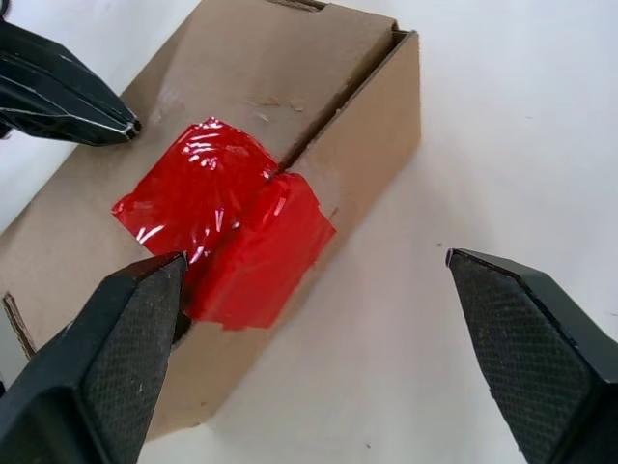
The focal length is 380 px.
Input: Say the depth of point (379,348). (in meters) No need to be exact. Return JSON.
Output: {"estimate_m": 0.12}
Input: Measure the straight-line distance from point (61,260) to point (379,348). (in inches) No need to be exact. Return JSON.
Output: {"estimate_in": 4}
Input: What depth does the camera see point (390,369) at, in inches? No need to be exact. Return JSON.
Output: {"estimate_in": 5}
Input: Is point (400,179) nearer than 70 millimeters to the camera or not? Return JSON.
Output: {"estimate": false}
